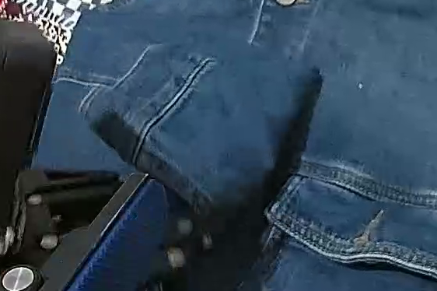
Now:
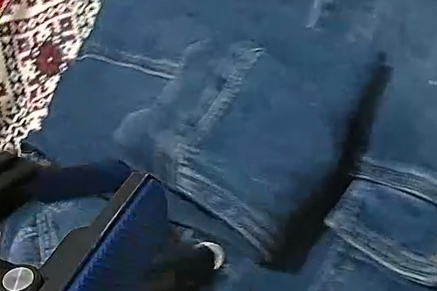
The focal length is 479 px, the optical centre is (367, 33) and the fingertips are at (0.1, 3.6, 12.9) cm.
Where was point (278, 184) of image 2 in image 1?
[217, 178]
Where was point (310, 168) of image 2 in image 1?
[250, 168]
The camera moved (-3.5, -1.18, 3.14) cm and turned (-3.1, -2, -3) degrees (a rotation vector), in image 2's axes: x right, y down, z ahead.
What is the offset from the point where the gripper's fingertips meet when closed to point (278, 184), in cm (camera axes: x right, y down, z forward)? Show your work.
In image 1: (217, 178)
Lens distortion: too large to triangulate
Depth by eye ≈ 22.1 cm
Right of the camera ≈ -4.3 cm
Down from the camera ≈ 7.3 cm
Offset = (right, down, depth) − fingertips = (-4.3, 7.3, 22.1) − (0.1, 3.6, 12.9) = (-4.4, 3.7, 9.2) cm
Between the fingers? no
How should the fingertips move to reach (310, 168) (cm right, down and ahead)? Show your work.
In image 1: (250, 168)
Lens distortion: too large to triangulate
Depth by eye ≈ 23.6 cm
Right of the camera ≈ -2.9 cm
Down from the camera ≈ 6.9 cm
Offset = (right, down, depth) − fingertips = (-2.9, 6.9, 23.6) − (0.1, 3.6, 12.9) = (-3.0, 3.3, 10.7) cm
Between the fingers? no
